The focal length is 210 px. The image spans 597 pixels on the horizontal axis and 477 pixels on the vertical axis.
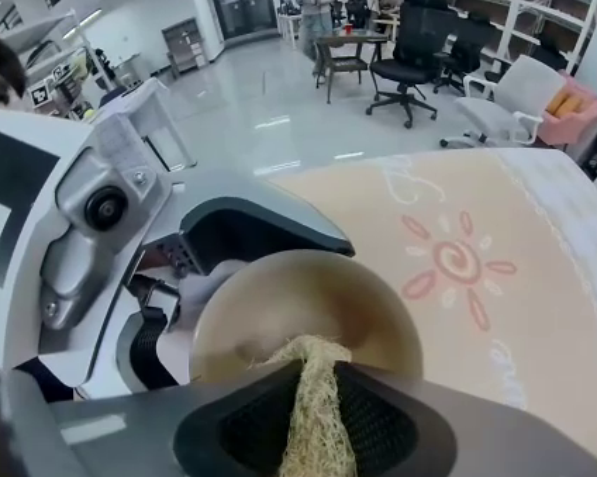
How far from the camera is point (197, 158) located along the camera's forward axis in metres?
1.882

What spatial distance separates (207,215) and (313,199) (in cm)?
12.4

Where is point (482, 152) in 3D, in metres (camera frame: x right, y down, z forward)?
(0.250, -0.128, 0.226)

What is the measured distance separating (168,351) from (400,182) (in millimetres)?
276

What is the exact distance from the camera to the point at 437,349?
0.388ft

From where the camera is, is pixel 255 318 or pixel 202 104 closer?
pixel 255 318

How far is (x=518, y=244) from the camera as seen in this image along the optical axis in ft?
0.484

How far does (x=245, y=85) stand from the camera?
2.861 m

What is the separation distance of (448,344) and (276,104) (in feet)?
8.749

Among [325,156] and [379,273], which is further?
[325,156]

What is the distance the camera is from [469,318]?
0.124m

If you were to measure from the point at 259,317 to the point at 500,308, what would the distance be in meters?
0.187

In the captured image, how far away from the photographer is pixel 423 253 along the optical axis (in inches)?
6.34

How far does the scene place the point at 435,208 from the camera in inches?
7.29

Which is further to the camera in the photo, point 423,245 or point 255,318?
point 423,245

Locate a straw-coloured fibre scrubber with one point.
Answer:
(314, 432)

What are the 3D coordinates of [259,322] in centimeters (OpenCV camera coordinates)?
(-2.5, 5.3, 12.8)

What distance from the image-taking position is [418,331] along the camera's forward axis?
12.8cm
